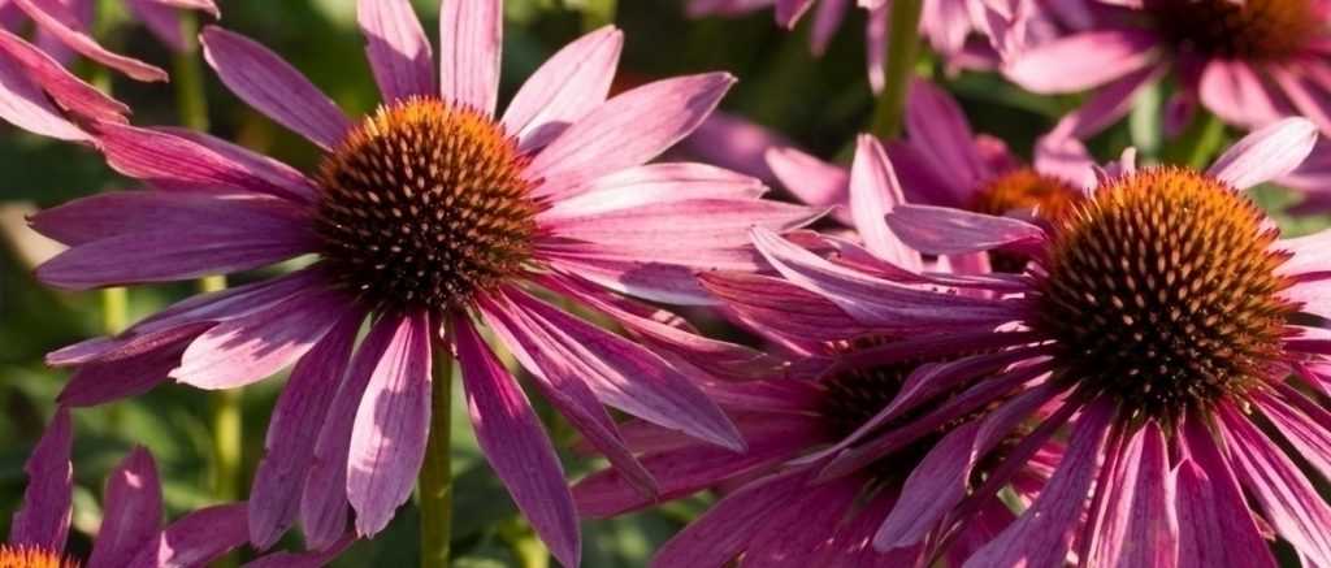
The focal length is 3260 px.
**Question:** What's the z-distance of the orange spiky disc floret near [1166, 293] from the camera?
A: 221 mm
B: 464 mm
C: 50 mm
D: 105 mm
**Answer:** B: 464 mm

**Question:** What would you say the width of the orange spiky disc floret near [1166, 293] is?
A: 35 mm
B: 17 mm
**Answer:** A: 35 mm

**Question:** Quick one: is the drooping pink petal near [623, 373] under 20 mm wide?
A: No
B: Yes
**Answer:** B: Yes

**Question:** How far is the orange spiky disc floret near [1166, 293] located from the drooping pink petal near [623, 373]?
A: 52 mm
B: 22 mm
C: 34 mm
D: 79 mm
**Answer:** D: 79 mm

**Question:** How much distance separates the camera from the drooping pink petal near [623, 373]?
A: 454 mm
B: 109 mm
C: 222 mm
**Answer:** A: 454 mm

